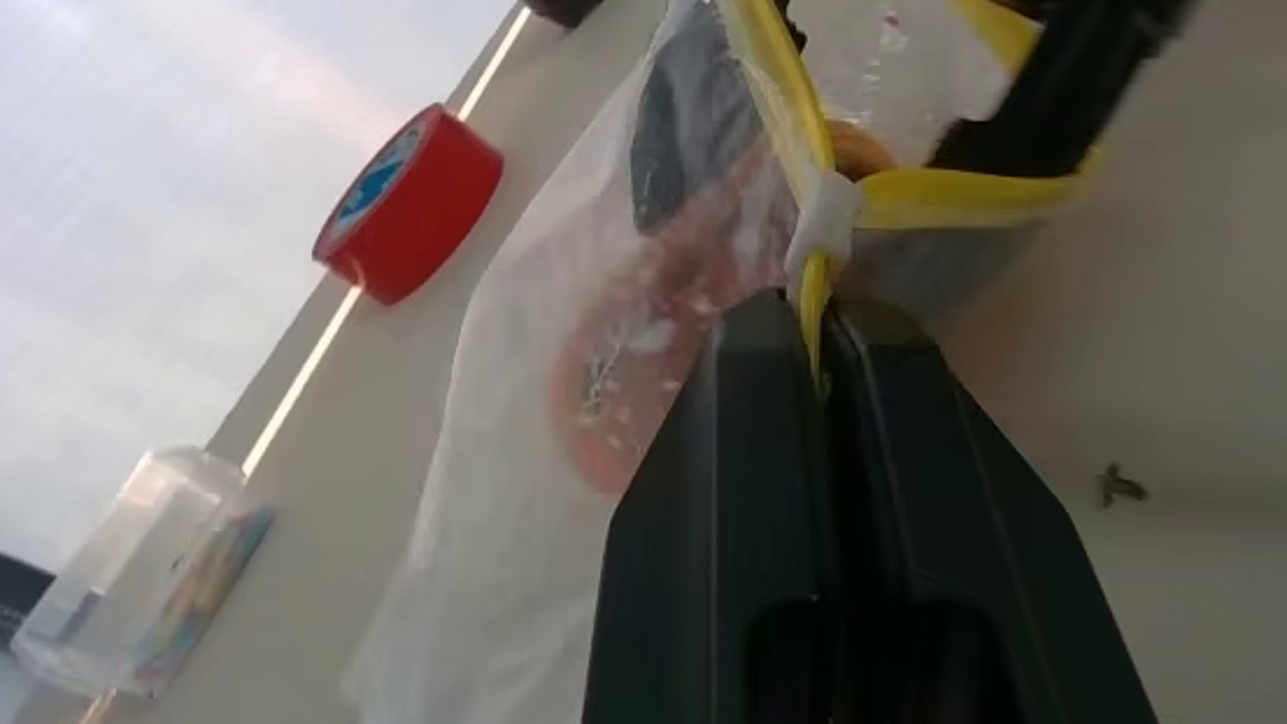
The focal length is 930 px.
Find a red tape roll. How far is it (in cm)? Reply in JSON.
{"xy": [420, 196], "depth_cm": 48.7}
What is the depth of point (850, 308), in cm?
8.4
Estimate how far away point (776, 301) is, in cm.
8.6
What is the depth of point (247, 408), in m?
0.59
